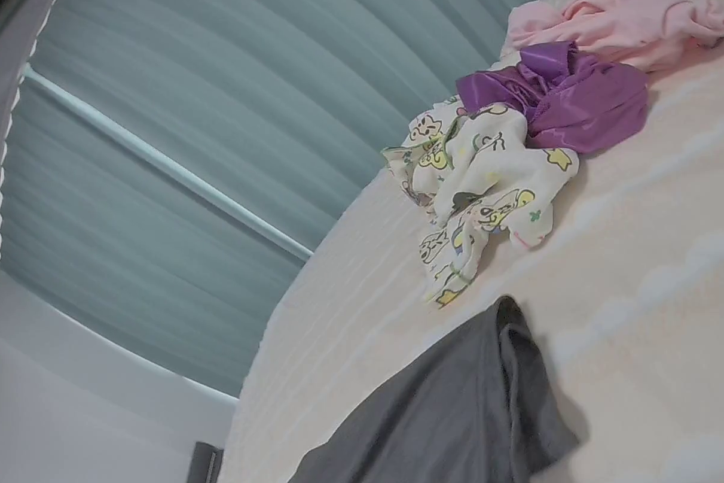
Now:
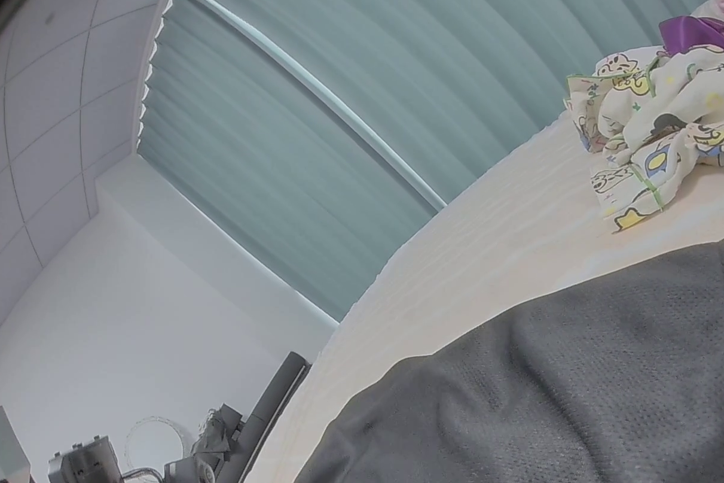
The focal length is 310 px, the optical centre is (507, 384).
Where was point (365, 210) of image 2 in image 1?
[232, 277]
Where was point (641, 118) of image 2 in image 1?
[445, 192]
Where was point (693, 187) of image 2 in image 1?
[491, 258]
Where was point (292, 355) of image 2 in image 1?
[199, 445]
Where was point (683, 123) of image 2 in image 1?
[475, 196]
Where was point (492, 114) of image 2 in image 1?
[337, 153]
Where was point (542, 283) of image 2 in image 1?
[395, 363]
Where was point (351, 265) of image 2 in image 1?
[231, 335]
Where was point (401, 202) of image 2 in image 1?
[266, 260]
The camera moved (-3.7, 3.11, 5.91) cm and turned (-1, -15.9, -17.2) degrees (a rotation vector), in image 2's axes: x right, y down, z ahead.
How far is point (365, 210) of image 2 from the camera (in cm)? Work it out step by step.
In image 1: (232, 277)
Lens distortion: too large to triangulate
Estimated depth ≈ 160.9 cm
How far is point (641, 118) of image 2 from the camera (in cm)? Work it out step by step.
In image 1: (445, 192)
Lens distortion: too large to triangulate
Estimated depth ≈ 17.5 cm
